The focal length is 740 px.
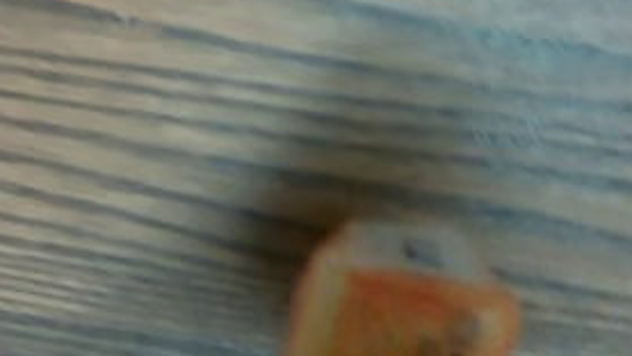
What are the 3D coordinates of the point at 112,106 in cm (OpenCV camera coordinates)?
(-3.8, -1.3, 14.0)

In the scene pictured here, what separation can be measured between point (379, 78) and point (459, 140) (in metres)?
0.018

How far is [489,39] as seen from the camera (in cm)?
13.3

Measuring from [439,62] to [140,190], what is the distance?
60 mm

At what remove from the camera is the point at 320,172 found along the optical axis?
0.447 feet

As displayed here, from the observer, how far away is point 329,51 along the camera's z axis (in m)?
0.136

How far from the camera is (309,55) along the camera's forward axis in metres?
0.136

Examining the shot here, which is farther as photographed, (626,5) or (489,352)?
(626,5)

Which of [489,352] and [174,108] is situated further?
[174,108]

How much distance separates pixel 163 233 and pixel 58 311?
2.6 centimetres

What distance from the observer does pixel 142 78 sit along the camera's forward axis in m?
0.140

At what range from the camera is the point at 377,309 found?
0.084m

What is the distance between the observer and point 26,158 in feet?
0.467

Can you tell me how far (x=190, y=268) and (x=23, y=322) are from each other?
0.035m

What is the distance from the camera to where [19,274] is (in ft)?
0.468

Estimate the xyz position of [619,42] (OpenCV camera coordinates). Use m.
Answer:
(0.053, -0.024, 0.130)

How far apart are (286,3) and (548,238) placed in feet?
0.208

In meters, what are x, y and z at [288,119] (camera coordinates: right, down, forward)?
(-0.005, -0.010, 0.137)

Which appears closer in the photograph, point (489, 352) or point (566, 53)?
point (489, 352)

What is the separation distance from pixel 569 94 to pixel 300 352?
0.242ft

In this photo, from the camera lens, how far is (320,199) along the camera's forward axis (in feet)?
0.447
